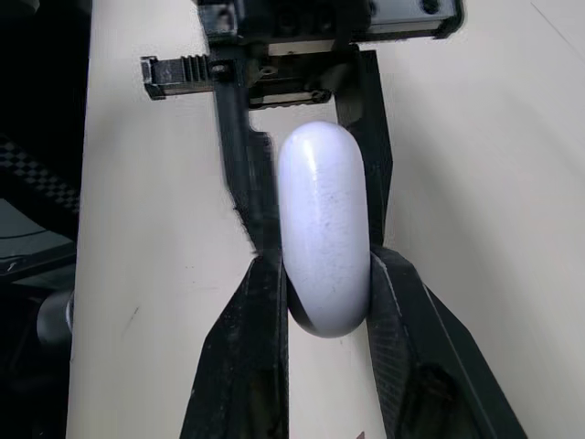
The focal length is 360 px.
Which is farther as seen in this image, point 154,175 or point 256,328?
point 154,175

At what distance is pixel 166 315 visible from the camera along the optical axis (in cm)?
22.7

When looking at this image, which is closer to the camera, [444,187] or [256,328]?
[256,328]

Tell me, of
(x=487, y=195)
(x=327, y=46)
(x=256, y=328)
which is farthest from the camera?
(x=487, y=195)

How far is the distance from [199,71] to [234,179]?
4.6 centimetres

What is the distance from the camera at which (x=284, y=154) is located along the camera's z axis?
0.281 ft

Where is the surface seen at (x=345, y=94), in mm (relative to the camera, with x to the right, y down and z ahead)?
(18, -46, 128)

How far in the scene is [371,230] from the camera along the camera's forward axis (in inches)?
4.25

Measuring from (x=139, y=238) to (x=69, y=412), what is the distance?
4.53 inches

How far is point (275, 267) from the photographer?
3.10 inches

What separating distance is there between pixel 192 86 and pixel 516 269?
0.20m

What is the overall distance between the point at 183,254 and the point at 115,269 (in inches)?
2.03

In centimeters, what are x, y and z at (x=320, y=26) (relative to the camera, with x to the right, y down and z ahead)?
(0.7, -5.5, 10.0)

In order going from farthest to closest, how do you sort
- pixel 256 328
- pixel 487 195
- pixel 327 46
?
pixel 487 195
pixel 327 46
pixel 256 328

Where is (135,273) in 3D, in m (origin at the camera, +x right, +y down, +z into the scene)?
(-0.109, 0.036, 0.245)

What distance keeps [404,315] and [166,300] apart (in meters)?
0.20

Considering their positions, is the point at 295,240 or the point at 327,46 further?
the point at 327,46

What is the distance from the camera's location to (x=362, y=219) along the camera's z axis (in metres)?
0.08

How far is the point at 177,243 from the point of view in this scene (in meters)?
0.25

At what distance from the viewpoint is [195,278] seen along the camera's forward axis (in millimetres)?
234

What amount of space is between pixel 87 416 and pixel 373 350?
0.21 metres

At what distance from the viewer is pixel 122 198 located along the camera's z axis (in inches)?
10.87

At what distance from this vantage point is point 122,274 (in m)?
0.25
